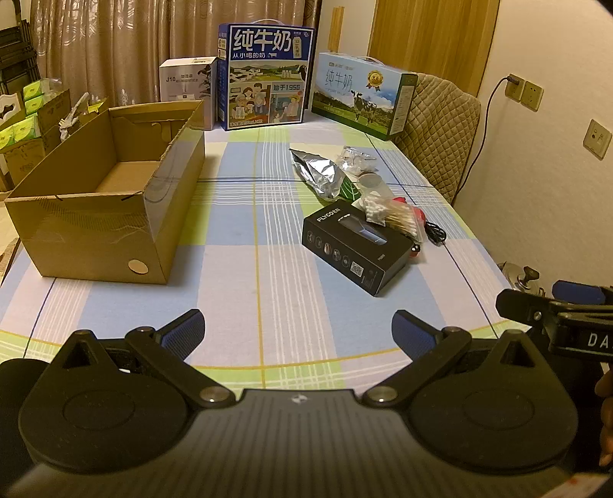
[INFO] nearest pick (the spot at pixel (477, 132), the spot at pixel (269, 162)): spot at pixel (269, 162)
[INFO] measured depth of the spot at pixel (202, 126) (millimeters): 492
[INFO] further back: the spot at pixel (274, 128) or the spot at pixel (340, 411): spot at pixel (274, 128)
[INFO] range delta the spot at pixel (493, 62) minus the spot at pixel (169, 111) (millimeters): 273
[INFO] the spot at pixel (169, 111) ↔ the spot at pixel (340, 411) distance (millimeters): 565
